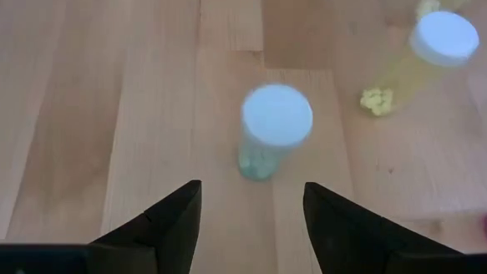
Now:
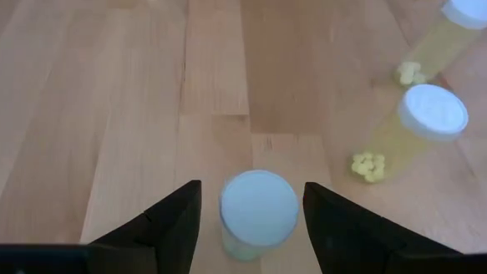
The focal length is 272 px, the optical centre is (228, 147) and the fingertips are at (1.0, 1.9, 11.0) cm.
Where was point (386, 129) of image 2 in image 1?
[397, 59]
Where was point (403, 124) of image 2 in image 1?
[414, 51]
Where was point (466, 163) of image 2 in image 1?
[471, 98]
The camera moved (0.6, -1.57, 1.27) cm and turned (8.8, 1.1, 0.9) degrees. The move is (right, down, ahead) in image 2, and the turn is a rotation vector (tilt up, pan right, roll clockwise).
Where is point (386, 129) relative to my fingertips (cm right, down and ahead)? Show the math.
Match in image 1: (397, 59)
Lens distortion: small
With the camera's turn undone = (397, 59) rotated by (-8.8, -1.1, -0.9) degrees = (383, 102)
Disparity in y = 102 − 129 = -27 px
Pixels from centre = 102 − 147 = -45 px
Depth = (focal length × move down − pixels from centre × move ahead) ÷ disparity = (272 × (-1.57) − (-45) × 1.27) ÷ (-27) = (-427.04 − (-57.15)) ÷ (-27) = -369.89 ÷ (-27) = 13.7 cm
Right of the camera = (x − centre x) × depth ÷ focal length = (386 − 228) × 13.7 ÷ 272 = 8.0 cm
Down from the camera = (y − centre y) × depth ÷ focal length = (129 − 147) × 13.7 ÷ 272 = -0.9 cm
Offset = (right, down, depth) − fingertips = (8.0, -0.9, 13.7) − (1.0, 1.9, 11.0) = (7.0, -2.8, 2.7) cm
Would the fingertips close on that exact spot? no
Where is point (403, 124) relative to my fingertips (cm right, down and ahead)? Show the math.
Match in image 1: (414, 51)
Lens distortion: small
With the camera's turn undone = (414, 51) rotated by (-8.8, -1.1, -0.9) degrees = (398, 94)
Disparity in y = 94 − 124 = -30 px
Pixels from centre = 94 − 147 = -53 px
Depth = (focal length × move down − pixels from centre × move ahead) ÷ disparity = (272 × (-1.57) − (-53) × 1.27) ÷ (-30) = (-427.04 − (-67.31)) ÷ (-30) = -359.73 ÷ (-30) = 12.0 cm
Right of the camera = (x − centre x) × depth ÷ focal length = (403 − 228) × 12.0 ÷ 272 = 7.7 cm
Down from the camera = (y − centre y) × depth ÷ focal length = (124 − 147) × 12.0 ÷ 272 = -1.0 cm
Offset = (right, down, depth) − fingertips = (7.7, -1.0, 12.0) − (1.0, 1.9, 11.0) = (6.7, -2.9, 1.0) cm
Would the fingertips close on that exact spot? no
